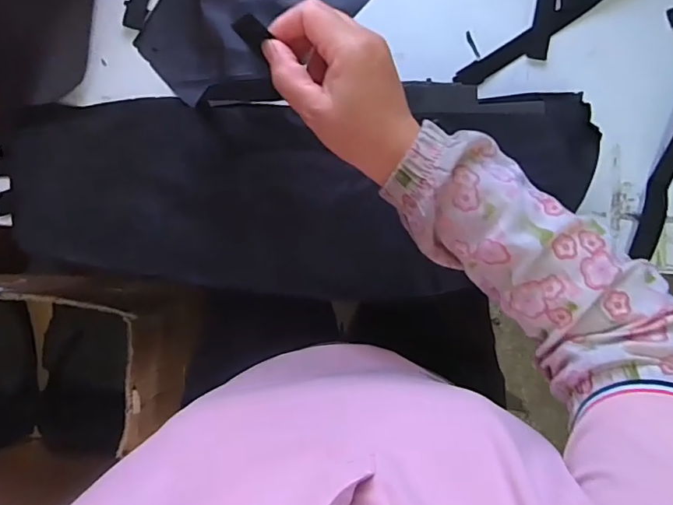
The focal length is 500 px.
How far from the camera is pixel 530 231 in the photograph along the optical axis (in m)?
0.33

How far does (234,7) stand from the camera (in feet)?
1.70

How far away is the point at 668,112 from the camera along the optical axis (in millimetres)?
520

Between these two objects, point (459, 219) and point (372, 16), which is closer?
point (459, 219)

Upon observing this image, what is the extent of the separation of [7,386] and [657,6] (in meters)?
1.36

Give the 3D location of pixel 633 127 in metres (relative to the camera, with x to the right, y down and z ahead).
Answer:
(0.308, -0.130, 0.524)

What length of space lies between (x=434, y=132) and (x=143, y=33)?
1.210ft

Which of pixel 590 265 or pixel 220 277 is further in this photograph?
pixel 220 277

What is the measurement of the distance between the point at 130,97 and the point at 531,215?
1.404 ft

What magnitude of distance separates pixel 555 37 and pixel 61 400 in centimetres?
125.5

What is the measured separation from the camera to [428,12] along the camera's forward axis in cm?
53.1

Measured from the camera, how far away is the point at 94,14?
521 millimetres

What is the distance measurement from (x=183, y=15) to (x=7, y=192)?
10.49 inches

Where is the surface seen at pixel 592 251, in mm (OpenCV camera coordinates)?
(167, -1, 331)

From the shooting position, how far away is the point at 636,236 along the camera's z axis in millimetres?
518

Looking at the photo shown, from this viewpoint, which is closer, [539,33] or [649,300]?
[649,300]

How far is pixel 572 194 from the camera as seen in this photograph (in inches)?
18.14

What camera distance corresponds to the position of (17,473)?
45.24 inches

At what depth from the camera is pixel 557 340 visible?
34.2 centimetres

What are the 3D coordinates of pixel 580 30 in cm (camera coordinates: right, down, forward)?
(25.3, -23.0, 52.1)

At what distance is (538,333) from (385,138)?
0.17 metres
